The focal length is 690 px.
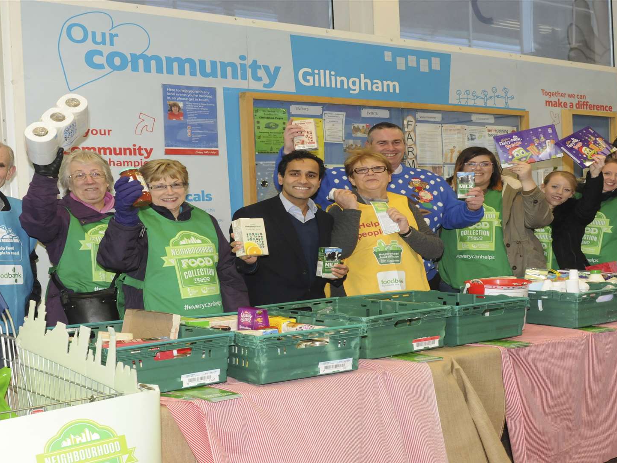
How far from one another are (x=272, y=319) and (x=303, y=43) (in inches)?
109

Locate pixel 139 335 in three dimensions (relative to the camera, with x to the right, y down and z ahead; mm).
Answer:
(-568, 346, 2276)

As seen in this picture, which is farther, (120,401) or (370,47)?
(370,47)

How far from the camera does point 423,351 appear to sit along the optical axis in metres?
2.57

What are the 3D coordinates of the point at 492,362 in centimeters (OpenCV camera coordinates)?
(67, 48, 254)

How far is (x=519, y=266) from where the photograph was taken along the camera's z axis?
4.19 m

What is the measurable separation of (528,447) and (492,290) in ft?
2.13

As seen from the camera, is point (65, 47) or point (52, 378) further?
point (65, 47)

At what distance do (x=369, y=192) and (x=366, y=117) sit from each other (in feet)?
5.38

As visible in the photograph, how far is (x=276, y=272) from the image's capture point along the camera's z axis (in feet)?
11.0

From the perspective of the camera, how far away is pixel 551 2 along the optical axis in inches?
296

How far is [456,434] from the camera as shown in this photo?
2385 millimetres

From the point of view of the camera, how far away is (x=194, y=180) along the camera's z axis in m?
4.22

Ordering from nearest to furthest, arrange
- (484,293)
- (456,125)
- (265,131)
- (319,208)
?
(484,293) → (319,208) → (265,131) → (456,125)

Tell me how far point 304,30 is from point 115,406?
3.81 metres

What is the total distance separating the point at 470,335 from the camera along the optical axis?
264cm

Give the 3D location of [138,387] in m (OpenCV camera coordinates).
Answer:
(-0.36, 0.33, 1.43)

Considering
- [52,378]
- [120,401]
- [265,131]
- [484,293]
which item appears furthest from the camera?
[265,131]

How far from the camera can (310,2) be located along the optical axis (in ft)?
18.2

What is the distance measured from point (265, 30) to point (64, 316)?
2.39 meters

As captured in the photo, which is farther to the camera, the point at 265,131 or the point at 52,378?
the point at 265,131

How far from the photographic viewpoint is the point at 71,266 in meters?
3.04

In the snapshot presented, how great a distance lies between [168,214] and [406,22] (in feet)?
13.4
